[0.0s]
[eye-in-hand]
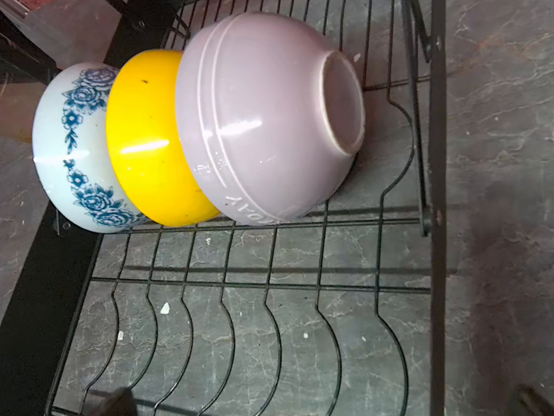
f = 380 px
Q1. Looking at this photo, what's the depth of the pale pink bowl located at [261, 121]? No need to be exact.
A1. It's 17 centimetres away.

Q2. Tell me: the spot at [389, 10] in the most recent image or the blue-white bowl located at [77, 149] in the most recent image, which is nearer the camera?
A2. The blue-white bowl located at [77, 149] in the most recent image is nearer.

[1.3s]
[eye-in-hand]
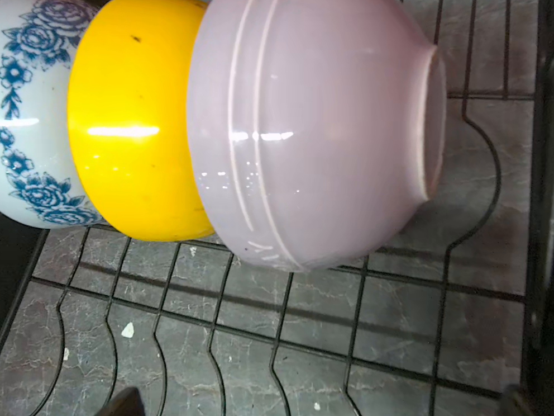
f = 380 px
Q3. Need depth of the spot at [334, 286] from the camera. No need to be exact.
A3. Close to 20 centimetres.

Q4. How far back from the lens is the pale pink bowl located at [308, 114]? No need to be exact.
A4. Estimated at 11 centimetres.

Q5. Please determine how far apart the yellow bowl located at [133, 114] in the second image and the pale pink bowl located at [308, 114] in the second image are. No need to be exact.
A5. approx 7 centimetres

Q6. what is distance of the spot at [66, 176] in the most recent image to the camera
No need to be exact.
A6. I'd estimate 18 centimetres.

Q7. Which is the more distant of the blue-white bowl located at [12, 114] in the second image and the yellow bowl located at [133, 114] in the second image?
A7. The blue-white bowl lies farther out.

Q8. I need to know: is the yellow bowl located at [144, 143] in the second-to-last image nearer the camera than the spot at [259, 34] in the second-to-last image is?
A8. nope

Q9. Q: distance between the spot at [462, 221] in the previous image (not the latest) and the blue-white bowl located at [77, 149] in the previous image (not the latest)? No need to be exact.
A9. That's roughly 24 centimetres.

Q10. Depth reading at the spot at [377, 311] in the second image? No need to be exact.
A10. Roughly 19 centimetres from the viewpoint.

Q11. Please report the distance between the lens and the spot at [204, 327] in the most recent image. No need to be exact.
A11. It's about 22 centimetres away.

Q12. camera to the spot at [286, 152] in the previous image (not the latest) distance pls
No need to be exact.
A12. I'd estimate 18 centimetres.

